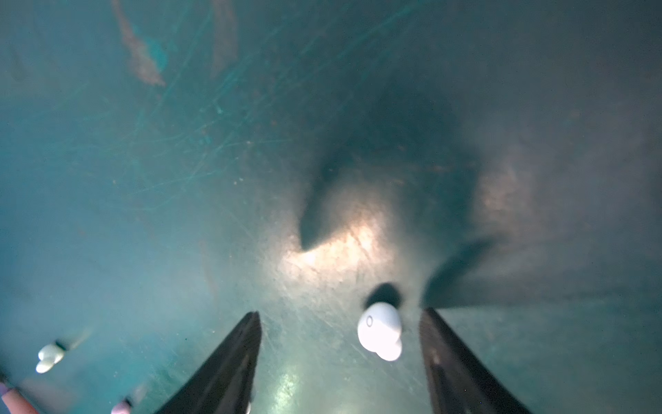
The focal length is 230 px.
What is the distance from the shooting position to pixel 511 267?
84mm

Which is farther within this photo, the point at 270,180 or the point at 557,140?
the point at 270,180

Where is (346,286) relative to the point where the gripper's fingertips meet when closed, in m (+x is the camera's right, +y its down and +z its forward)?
(0.007, -0.008, 0.015)

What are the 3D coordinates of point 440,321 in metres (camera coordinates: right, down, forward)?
(0.038, 0.044, 0.083)

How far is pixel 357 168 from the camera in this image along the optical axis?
0.280 ft

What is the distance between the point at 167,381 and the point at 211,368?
223 millimetres

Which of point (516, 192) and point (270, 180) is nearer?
point (516, 192)

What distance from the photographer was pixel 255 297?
0.131 metres

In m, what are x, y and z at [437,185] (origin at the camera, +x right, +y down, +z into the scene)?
(0.036, -0.001, 0.080)

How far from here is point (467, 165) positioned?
2.94 inches

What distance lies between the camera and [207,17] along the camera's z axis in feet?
0.260

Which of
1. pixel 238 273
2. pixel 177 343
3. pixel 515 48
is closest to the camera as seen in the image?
pixel 515 48

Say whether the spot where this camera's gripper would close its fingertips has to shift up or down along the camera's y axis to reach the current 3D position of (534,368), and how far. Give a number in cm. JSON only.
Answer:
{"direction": "down", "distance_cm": 2.1}

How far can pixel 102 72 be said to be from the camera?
0.100 m

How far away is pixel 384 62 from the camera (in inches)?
2.76

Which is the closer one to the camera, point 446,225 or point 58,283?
point 446,225

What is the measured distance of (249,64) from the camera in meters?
0.081

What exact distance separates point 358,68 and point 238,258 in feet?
0.338

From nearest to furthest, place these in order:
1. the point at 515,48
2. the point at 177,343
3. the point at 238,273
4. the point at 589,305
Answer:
the point at 515,48 < the point at 589,305 < the point at 238,273 < the point at 177,343

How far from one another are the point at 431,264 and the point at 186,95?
11.6 centimetres

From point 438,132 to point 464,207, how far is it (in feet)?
0.087

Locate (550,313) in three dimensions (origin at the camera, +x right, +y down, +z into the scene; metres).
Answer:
(0.081, 0.044, 0.087)

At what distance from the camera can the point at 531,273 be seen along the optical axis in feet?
0.272

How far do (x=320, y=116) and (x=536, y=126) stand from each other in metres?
0.065

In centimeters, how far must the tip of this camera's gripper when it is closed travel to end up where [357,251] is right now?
2.8

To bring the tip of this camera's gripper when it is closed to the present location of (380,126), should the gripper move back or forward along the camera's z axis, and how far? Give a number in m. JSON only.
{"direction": "back", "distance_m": 0.017}

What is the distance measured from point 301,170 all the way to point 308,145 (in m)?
0.011
